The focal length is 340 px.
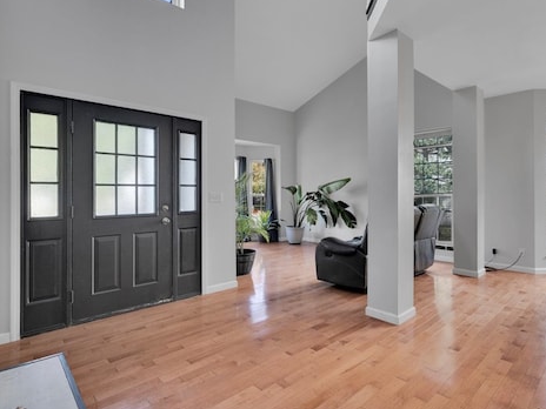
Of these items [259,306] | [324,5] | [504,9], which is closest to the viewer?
[504,9]

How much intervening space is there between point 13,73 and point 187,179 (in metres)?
1.77

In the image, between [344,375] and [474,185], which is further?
[474,185]

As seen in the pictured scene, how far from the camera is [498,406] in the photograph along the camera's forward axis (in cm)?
185

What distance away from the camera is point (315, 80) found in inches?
305

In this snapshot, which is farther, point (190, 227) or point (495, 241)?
point (495, 241)

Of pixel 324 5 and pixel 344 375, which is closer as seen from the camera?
pixel 344 375

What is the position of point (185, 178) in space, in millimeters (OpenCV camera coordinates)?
(-998, -310, 4074)

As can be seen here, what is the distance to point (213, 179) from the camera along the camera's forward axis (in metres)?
4.25

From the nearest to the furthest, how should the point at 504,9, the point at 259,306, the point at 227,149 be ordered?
1. the point at 504,9
2. the point at 259,306
3. the point at 227,149

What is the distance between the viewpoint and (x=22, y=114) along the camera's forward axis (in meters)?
3.09

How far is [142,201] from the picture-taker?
12.4ft

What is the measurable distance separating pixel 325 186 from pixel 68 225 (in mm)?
5314

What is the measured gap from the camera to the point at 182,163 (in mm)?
4045

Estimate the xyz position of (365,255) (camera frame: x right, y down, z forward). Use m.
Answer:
(1.10, 0.60, 3.99)

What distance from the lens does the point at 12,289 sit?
3.03 meters

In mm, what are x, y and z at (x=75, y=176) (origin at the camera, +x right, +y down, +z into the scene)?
(-1812, -260, 3346)

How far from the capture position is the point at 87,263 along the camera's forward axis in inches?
135

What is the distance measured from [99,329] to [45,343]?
0.39 m

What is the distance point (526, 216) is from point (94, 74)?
18.8ft

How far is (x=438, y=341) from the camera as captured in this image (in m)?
2.68

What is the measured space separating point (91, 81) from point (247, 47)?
12.5 feet

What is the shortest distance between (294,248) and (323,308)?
411 cm
